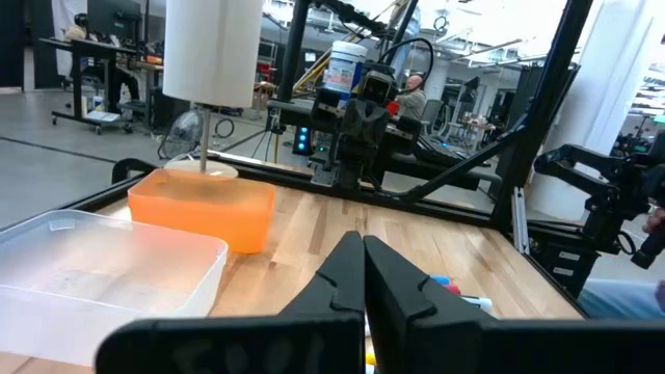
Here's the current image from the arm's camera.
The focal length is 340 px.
Is the spot at column 334, row 335 in front of the spot at column 452, row 71, as seen from the camera? (yes/no) Yes.
How far into the scene is the spot at column 347, row 213, counting from the camera? Answer in a sentence. The photo places the spot at column 347, row 213 at a depth of 51.5 cm.
What's the distance from my viewpoint to the spot at column 280, row 220? Answer in a sentence. The z-distance from the camera to the spot at column 280, row 220 is 45.7 cm.
ok so the spot at column 254, row 342 and the spot at column 231, row 278, which one is further away from the camera in this shot
Answer in a sentence. Between the spot at column 254, row 342 and the spot at column 231, row 278, the object deeper in the scene is the spot at column 231, row 278.
